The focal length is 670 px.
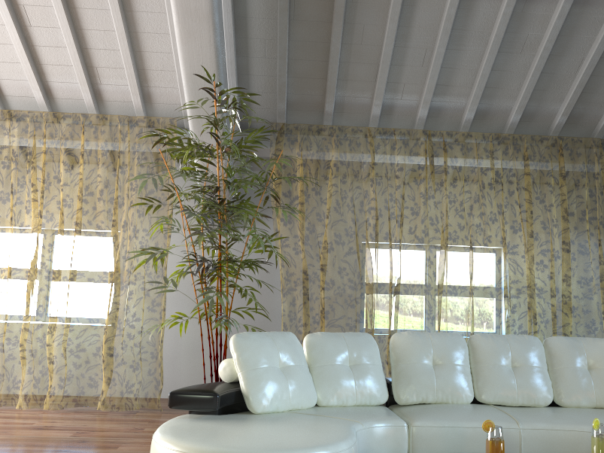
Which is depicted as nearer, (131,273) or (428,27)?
(428,27)

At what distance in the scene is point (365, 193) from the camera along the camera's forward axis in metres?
12.1

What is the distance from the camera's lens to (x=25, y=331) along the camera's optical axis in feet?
62.4

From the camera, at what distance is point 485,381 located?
12.8 ft

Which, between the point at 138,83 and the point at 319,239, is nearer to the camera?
the point at 138,83

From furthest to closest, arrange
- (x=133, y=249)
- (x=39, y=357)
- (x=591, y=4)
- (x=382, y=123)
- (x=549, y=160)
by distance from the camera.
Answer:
(x=39, y=357) → (x=133, y=249) → (x=549, y=160) → (x=382, y=123) → (x=591, y=4)

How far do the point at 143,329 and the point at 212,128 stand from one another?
8406 millimetres

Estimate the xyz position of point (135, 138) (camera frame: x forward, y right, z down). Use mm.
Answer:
(12963, -3208, -1694)

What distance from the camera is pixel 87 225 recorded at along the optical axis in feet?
44.3

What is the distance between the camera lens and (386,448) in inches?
132

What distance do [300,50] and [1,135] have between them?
10.4m

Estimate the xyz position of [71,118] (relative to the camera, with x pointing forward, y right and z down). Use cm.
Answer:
(1365, -466, -219)

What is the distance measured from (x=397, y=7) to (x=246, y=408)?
3.16 meters

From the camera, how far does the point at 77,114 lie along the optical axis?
44.7ft

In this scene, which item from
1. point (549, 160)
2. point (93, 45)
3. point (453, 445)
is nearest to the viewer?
point (453, 445)

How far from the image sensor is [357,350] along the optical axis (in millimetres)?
3910

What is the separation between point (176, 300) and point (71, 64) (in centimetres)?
244

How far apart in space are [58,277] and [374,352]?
1727 cm

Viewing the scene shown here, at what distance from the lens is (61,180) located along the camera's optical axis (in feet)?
38.9

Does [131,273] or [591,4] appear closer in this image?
[591,4]

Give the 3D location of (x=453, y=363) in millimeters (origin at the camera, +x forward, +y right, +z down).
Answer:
(3924, 896, 805)

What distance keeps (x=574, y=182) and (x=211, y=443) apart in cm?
989

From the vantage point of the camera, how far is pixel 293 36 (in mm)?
5366
